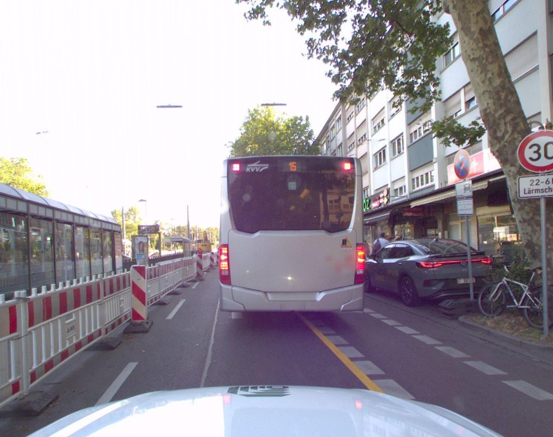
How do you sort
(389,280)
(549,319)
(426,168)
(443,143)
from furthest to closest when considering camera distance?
(426,168) → (389,280) → (443,143) → (549,319)

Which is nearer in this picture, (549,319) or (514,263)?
(549,319)

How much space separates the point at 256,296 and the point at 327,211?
187cm

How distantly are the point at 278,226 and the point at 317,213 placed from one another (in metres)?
0.68

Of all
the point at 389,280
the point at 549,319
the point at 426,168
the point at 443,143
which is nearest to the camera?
the point at 549,319

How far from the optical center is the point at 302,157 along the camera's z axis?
683cm

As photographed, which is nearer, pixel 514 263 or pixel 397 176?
pixel 514 263

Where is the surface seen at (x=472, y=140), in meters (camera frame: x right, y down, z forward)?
(3.59, -1.39, 7.27)

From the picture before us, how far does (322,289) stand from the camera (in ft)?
20.8

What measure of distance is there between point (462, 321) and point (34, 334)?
22.3ft

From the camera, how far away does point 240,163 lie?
21.4 ft

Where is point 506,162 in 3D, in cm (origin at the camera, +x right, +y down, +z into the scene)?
(365, -87, 632)

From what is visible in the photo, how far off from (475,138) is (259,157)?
13.3 feet

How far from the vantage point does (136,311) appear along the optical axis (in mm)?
6832

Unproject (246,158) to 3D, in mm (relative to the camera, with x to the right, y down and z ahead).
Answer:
(-537, -1020, 6570)

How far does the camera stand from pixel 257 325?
624cm

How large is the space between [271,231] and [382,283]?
5.37 meters

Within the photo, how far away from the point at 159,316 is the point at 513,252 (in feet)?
21.6

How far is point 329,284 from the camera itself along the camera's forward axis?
637 centimetres

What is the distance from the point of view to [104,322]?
5565 mm

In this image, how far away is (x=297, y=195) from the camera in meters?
6.42

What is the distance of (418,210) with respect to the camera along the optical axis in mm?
20995

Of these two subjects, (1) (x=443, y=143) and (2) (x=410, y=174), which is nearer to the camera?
(1) (x=443, y=143)
